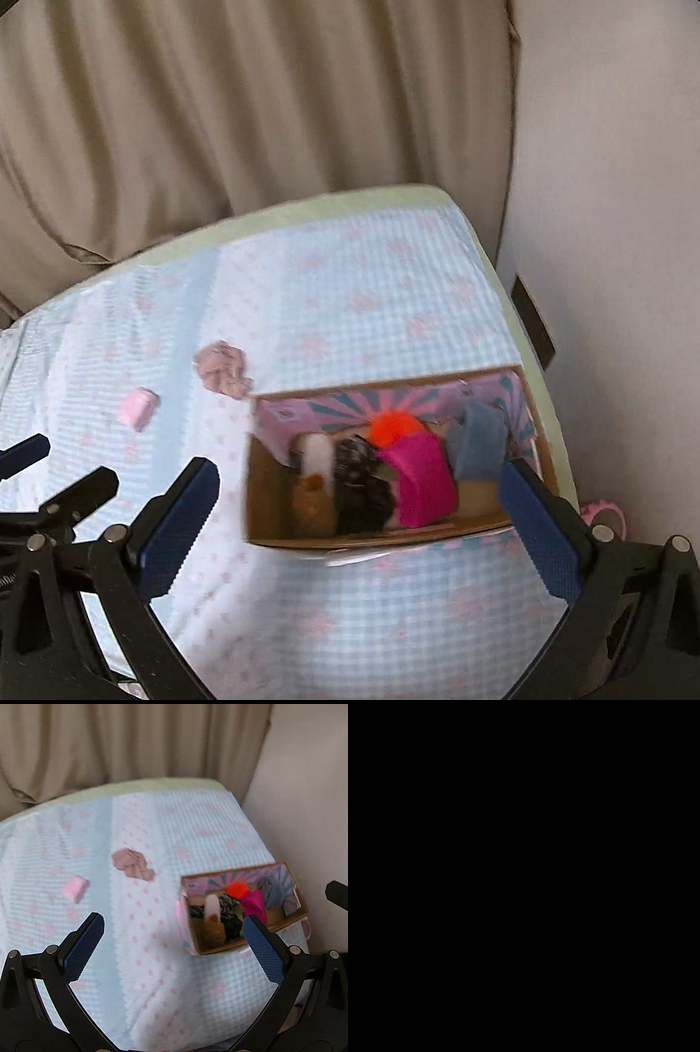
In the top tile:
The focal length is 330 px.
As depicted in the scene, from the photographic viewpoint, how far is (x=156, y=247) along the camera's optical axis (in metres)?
0.77

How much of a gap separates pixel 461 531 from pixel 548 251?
56.4 centimetres

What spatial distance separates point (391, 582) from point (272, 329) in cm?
40.6

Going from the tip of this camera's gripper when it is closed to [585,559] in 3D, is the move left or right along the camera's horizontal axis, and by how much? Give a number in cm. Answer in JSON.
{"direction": "right", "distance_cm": 5.1}

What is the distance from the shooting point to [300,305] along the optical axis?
546mm

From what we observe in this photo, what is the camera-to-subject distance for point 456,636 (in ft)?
0.80

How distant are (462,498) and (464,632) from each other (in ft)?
0.53

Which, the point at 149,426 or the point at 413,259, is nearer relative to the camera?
the point at 149,426

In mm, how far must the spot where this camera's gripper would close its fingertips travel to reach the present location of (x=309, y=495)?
228

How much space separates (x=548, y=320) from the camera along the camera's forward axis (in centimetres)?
60.9

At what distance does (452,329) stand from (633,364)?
290 millimetres

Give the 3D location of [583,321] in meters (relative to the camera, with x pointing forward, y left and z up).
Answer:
(0.477, -0.408, 0.053)

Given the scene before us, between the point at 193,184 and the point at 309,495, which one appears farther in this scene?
the point at 193,184

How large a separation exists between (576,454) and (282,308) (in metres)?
0.62

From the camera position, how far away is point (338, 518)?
12.58 inches

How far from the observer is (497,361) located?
1.373ft

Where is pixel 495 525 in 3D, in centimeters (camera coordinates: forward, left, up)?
(24.7, -12.9, -15.7)

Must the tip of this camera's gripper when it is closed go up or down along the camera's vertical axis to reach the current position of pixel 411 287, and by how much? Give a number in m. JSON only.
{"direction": "up", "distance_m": 0.143}

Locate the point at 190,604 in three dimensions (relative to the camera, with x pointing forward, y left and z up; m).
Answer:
(0.295, 0.208, -0.323)

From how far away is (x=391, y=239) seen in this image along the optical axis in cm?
60.0

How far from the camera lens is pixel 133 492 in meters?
0.40

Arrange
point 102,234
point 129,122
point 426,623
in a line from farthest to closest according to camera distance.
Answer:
point 102,234
point 129,122
point 426,623

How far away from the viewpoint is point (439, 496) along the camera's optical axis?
30.1 cm

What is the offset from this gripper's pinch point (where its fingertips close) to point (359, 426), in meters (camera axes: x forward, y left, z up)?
(0.272, -0.008, -0.051)

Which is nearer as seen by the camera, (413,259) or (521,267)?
(413,259)

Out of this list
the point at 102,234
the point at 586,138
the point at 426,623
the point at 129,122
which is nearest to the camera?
the point at 426,623

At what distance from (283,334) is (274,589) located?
370 millimetres
